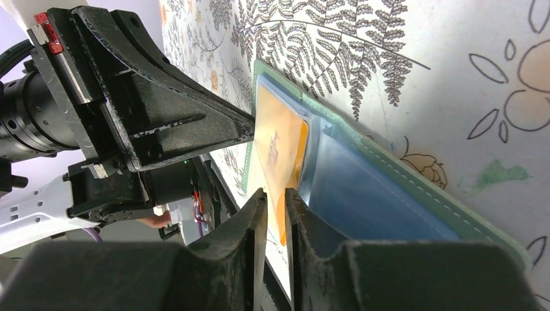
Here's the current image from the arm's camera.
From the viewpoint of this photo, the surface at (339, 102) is 11.9 cm away.
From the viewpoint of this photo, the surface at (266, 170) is 17.7 cm away.
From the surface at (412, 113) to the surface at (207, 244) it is 7.3 cm.
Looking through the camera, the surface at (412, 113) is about 8.9 cm away.
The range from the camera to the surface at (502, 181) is 7.0 cm.
